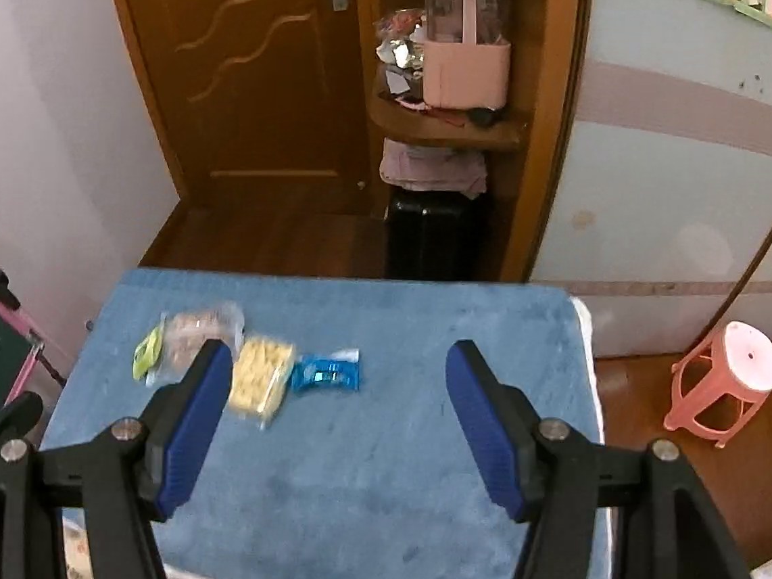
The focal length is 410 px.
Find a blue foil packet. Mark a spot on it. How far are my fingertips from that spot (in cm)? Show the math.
Where the fingertips would meet: at (342, 351), depth: about 12.9 cm
Blue foil packet: at (328, 371), depth: about 43.6 cm
Forward = object depth - fingertip depth = 43.6 - 12.9 = 30.7 cm
Right of the fingertips: about -1.3 cm
Down from the fingertips: about 10.9 cm
Distance = sqrt(forward^2 + right^2 + down^2) = sqrt(30.7^2 + (-1.3)^2 + 10.9^2) = 32.6 cm
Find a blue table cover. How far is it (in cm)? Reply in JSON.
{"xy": [357, 509], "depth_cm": 33.5}
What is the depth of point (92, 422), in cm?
41.3
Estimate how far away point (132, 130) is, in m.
1.371
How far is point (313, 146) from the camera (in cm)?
148.7
